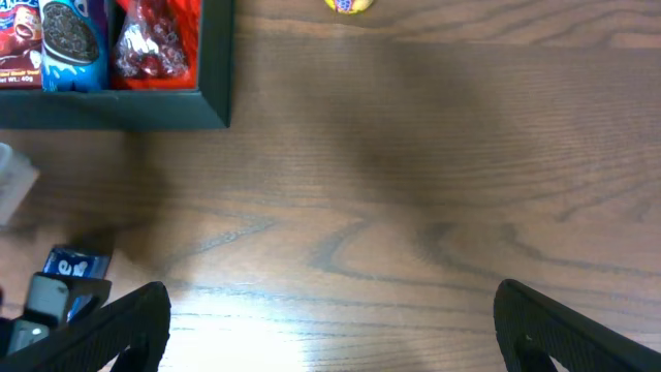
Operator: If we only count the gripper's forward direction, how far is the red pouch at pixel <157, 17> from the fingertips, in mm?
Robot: Roughly 235 mm ahead of the tips.
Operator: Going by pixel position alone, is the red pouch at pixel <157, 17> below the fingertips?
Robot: No.
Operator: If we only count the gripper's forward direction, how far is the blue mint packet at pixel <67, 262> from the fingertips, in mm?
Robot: Roughly 139 mm ahead of the tips.
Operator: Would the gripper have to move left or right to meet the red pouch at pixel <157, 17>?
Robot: I'm going with left.
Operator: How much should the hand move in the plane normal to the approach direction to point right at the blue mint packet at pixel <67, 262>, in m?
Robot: Move the gripper 0.206 m left and 0.094 m down.
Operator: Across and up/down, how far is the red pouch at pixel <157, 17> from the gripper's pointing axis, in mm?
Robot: The in-plane displacement from the gripper axis to the red pouch at pixel <157, 17> amounts to 142 mm left and 83 mm up.
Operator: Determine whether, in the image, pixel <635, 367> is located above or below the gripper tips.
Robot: Pixel <635, 367> appears below the gripper tips in the image.
